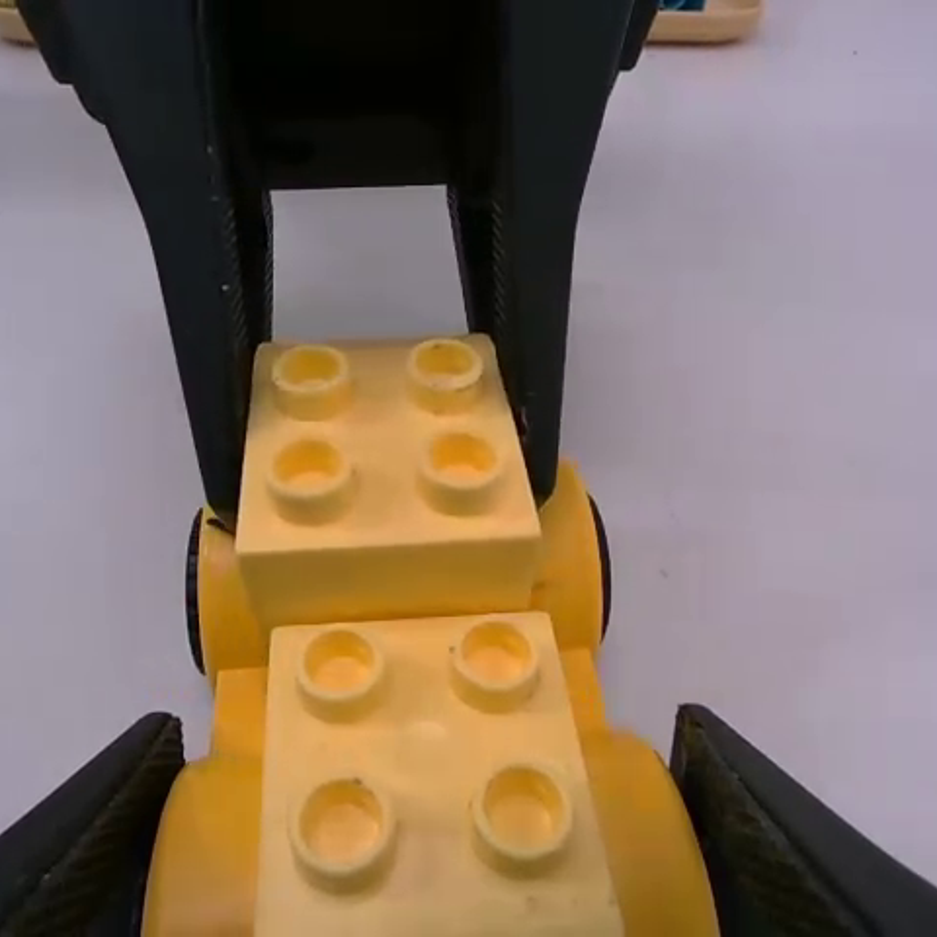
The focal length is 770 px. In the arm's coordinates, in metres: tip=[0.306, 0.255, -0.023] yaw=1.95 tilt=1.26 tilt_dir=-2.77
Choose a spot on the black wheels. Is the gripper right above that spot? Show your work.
Black wheels: pixel (192, 586)
Going straight down, the gripper lands at: (425, 758)
Offset right in the image ≈ -0.033 m
Offset up in the image ≈ 0.023 m
Image right, in the arm's axes = (cos(yaw), sin(yaw)) = (cos(1.95), sin(1.95)) = (-0.370, 0.929)
Image up, in the arm's axes = (-sin(yaw), cos(yaw)) = (-0.929, -0.370)
Move = offset right * image right + offset up * image up = -0.033 * (-0.370, 0.929) + 0.023 * (-0.929, -0.370) = (-0.009, -0.039) m
Target = tip + move = (0.306, 0.255) + (-0.009, -0.039) = (0.297, 0.216) m
Distance to move = sqrt((-0.009)^2 + (-0.039)^2) = 0.040 m
Lined up (within 0.02 m)? 0.040 >= 0.02, so no
